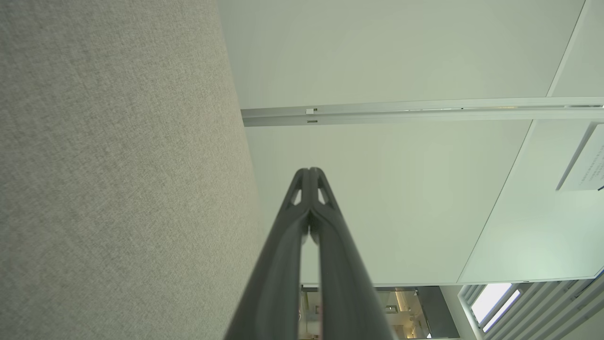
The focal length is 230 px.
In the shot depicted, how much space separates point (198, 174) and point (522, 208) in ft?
4.364

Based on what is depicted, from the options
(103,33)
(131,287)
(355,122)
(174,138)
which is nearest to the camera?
(103,33)

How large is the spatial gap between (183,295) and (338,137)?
26.81 inches

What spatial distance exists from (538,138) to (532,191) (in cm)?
26.9

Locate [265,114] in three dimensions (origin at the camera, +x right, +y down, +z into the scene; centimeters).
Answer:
(-12.6, -15.5, 77.6)

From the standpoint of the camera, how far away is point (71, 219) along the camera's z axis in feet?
0.422

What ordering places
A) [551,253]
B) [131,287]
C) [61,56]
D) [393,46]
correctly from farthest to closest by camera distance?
[551,253] → [393,46] → [131,287] → [61,56]

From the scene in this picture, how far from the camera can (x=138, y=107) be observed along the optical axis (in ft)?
0.584

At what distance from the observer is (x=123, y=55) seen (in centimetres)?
16.4

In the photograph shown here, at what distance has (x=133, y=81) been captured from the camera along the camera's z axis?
0.173m

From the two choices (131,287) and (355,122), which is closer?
(131,287)

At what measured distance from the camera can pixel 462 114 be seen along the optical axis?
2.467ft

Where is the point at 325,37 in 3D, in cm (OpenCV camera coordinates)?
(6.5, -34.9, 64.9)

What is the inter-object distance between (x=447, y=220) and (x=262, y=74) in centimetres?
99.1

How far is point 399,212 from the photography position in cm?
99.9

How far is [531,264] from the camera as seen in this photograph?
3.860ft

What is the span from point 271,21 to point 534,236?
1502 mm

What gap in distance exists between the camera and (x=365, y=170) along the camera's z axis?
89.0 cm

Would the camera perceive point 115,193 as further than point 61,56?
Yes

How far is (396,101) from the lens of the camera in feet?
2.445

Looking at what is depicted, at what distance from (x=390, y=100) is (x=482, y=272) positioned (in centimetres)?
117.0

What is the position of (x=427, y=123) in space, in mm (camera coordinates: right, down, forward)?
(424, -128, 780)

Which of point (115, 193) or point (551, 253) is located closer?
point (115, 193)
